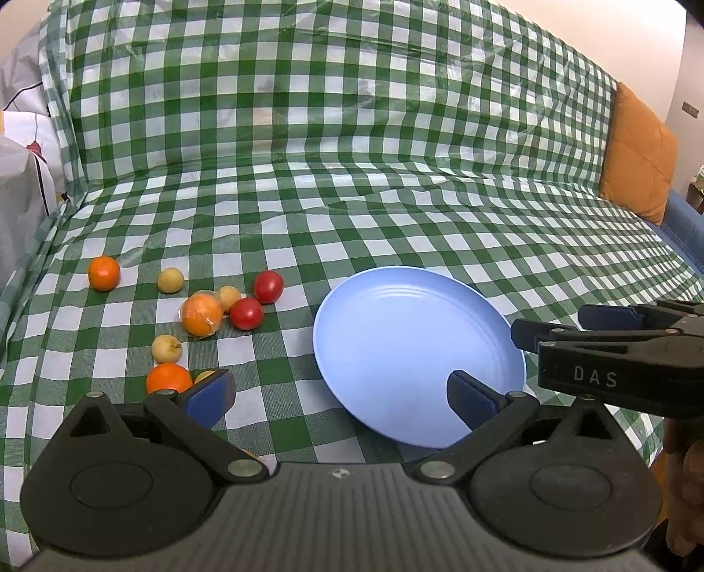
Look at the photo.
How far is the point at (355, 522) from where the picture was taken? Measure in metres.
0.045 metres
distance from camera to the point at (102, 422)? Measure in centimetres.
6.8 centimetres
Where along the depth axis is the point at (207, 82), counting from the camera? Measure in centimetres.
41.7 centimetres
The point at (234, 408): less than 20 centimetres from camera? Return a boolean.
false
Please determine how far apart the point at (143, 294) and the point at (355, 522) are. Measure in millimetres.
336 millimetres
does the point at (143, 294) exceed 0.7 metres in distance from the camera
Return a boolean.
false
